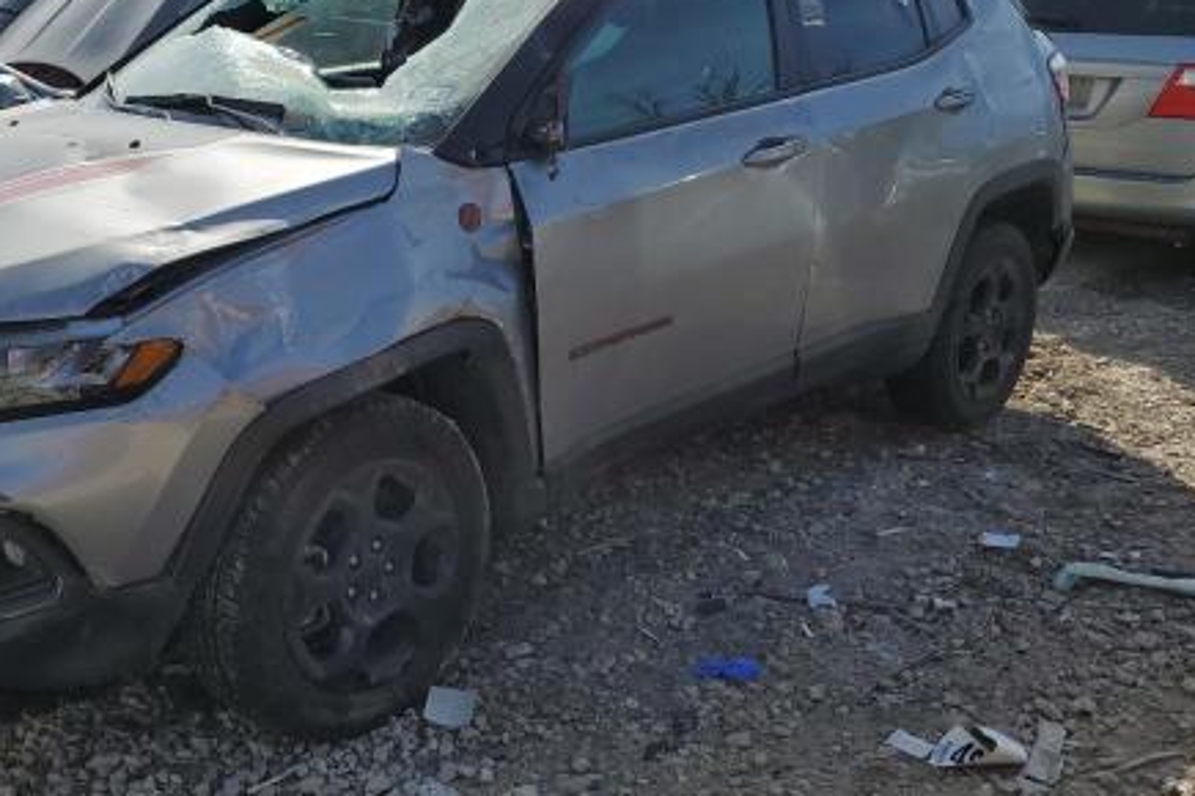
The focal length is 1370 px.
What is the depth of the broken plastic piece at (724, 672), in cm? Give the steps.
Opposite edges: (694, 670), (763, 670)
True span: about 16.2 cm
Span in the image = 763 - 694 = 69 px
Depth = focal length * true span / span in the image = 1370 * 16.2 / 69 = 321.7 cm
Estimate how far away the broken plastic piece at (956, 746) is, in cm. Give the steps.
Opposite edges: (887, 746), (1025, 746)
True span: about 28.9 cm
Span in the image = 1025 - 887 = 138 px
Depth = focal length * true span / span in the image = 1370 * 28.9 / 138 = 286.9 cm
